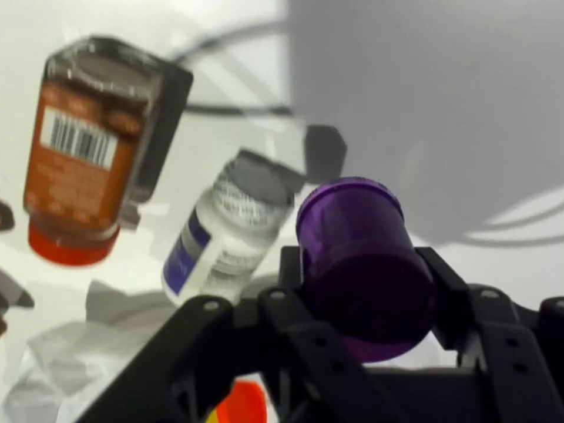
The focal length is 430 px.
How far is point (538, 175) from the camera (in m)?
0.240
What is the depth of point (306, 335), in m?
0.099
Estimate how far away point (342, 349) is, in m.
0.094
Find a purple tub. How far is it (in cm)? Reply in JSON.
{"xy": [354, 223], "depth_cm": 14.9}
